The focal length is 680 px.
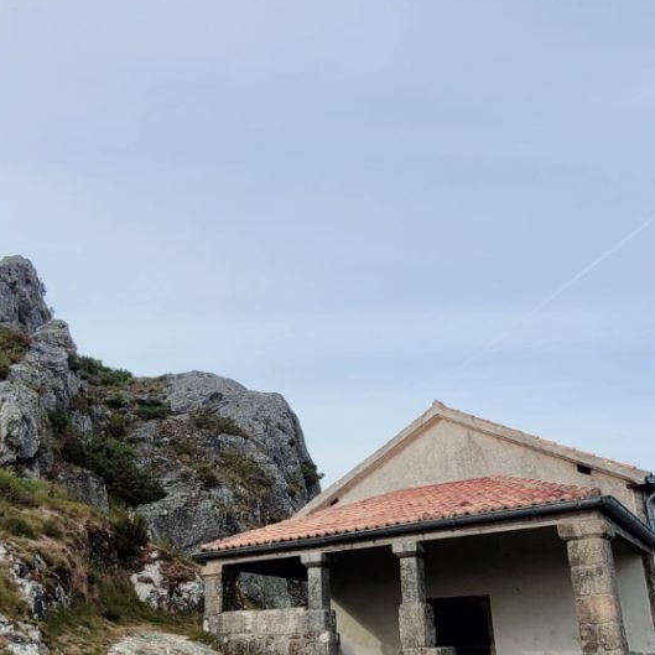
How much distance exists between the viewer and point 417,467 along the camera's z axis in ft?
60.7

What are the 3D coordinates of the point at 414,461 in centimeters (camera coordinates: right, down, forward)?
(236, 380, 1865)

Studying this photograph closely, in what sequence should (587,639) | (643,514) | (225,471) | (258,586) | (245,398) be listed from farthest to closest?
(245,398), (225,471), (258,586), (643,514), (587,639)

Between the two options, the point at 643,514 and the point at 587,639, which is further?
the point at 643,514

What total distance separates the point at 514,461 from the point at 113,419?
27676 millimetres

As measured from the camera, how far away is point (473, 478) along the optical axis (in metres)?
17.3

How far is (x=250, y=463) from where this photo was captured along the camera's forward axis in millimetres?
35517

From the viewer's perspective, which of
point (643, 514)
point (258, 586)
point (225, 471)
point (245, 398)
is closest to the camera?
point (643, 514)

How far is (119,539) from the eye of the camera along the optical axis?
18212 millimetres

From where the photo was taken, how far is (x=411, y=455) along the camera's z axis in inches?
740

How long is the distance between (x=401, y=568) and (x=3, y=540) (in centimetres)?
834

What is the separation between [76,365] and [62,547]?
1233 inches

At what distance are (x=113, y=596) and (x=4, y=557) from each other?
426 centimetres

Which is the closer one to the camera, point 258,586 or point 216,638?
point 216,638

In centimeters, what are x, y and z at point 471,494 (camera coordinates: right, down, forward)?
(315, 378, 1491)

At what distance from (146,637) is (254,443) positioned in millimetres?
24159

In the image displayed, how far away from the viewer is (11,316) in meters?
43.9

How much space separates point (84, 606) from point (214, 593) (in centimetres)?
338

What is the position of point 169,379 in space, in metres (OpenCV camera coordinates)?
(-11.05, 3.81, 46.12)

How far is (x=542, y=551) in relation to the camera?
15155mm

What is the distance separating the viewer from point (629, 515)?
13.2 metres

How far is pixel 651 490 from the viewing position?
14864 mm

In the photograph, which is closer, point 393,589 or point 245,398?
point 393,589
